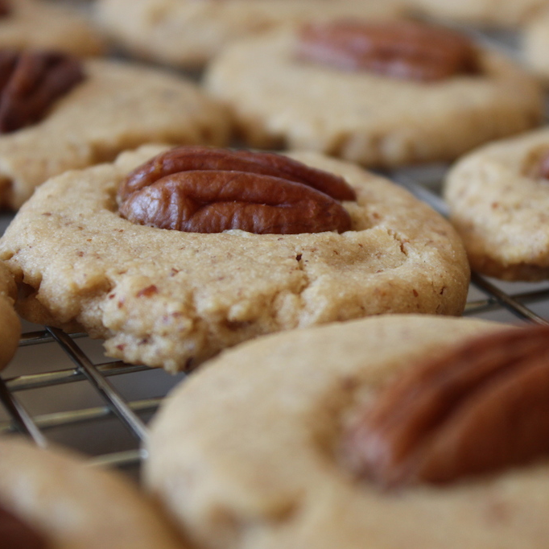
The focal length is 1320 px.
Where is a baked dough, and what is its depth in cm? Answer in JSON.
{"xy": [223, 269], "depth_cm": 15.9}
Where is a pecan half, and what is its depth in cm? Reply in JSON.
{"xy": [497, 408], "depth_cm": 12.8}
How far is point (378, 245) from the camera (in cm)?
17.0
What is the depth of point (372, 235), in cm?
17.1
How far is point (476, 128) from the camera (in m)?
0.222
